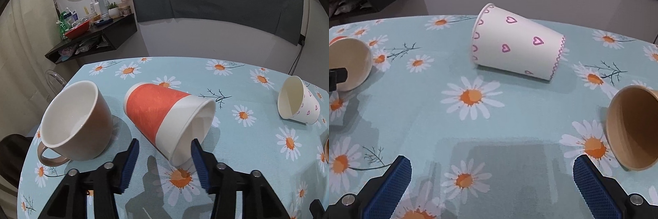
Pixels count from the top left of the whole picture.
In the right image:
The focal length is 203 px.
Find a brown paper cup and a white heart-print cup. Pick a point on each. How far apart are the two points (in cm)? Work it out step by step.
Brown paper cup: at (651, 125), depth ≈ 15.4 cm
White heart-print cup: at (516, 46), depth ≈ 19.2 cm
Offset in the image plane ≈ 15.8 cm
Depth offset = 19.2 − 15.4 = 3.8 cm
Distance = √(offset in the image plane² + depth offset²) = √(15.8² + 3.8²) = 16.3 cm
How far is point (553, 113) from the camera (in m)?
0.191
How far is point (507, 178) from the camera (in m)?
0.148
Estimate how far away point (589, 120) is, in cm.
18.2
